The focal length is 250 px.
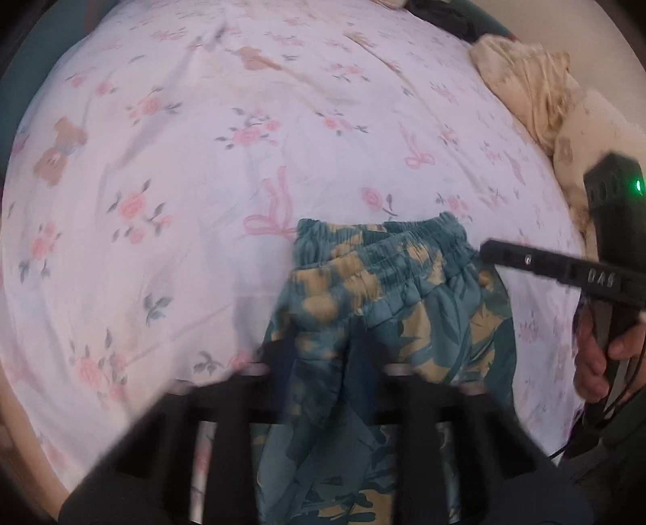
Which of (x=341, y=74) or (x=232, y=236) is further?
(x=341, y=74)

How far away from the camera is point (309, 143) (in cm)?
18.4

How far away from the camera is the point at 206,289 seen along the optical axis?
0.13 m

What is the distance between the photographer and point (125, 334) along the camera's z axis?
0.10 m

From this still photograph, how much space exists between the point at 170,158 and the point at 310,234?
116 mm

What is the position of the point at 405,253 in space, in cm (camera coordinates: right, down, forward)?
(5.1, -0.4, 15.1)

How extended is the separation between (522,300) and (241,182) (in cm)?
32.2

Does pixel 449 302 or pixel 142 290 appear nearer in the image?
pixel 142 290

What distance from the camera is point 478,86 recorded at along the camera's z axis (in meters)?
0.39

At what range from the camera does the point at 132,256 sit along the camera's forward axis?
118mm

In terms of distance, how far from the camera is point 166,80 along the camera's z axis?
0.486 feet

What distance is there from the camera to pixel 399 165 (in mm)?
210

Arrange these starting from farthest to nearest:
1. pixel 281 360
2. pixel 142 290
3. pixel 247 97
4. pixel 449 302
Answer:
pixel 247 97
pixel 449 302
pixel 142 290
pixel 281 360

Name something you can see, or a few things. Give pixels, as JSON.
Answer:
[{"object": "crumpled cream cloth", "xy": [533, 89]}]

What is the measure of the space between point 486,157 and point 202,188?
0.35 metres

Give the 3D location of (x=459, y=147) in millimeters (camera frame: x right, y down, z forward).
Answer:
(170, -140, 257)

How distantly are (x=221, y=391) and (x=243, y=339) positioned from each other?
0.215ft

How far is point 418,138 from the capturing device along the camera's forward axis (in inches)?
9.19
